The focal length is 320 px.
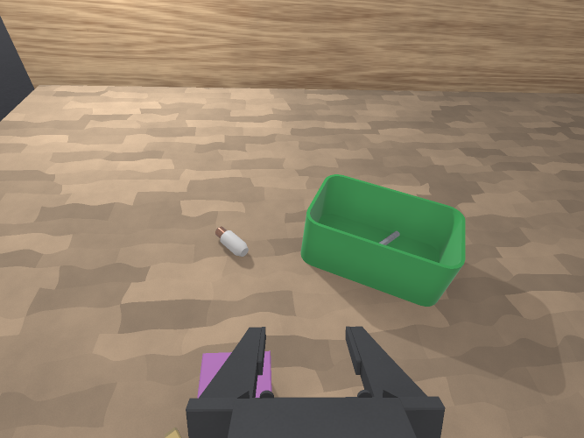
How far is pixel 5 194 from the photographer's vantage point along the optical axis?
398 mm

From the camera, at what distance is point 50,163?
450mm

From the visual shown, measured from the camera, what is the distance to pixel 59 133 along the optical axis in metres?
0.51

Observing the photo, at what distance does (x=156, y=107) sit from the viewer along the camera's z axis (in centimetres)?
59.6

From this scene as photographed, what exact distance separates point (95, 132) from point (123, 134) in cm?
4.3

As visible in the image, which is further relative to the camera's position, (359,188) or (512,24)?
(512,24)

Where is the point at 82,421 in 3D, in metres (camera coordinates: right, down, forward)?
(-0.152, 0.147, 0.232)

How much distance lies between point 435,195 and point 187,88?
20.50 inches

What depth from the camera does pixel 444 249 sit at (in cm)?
36.5

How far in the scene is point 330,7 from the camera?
609mm

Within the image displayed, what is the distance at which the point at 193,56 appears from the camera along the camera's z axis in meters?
0.63

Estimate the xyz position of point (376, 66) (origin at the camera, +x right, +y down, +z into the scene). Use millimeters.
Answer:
(180, -326, 696)

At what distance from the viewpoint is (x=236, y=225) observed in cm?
39.0

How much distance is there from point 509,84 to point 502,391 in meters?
0.76

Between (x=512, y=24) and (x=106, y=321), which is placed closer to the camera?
(x=106, y=321)

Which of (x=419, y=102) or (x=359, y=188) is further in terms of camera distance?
(x=419, y=102)

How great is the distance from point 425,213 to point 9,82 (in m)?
2.73

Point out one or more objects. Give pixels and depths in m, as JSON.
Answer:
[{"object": "bin", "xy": [376, 223], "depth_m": 0.397}, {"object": "plug", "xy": [232, 242], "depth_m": 0.348}]
